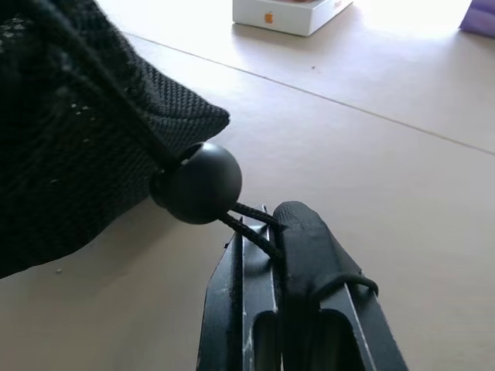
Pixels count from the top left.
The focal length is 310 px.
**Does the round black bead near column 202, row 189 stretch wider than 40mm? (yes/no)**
no

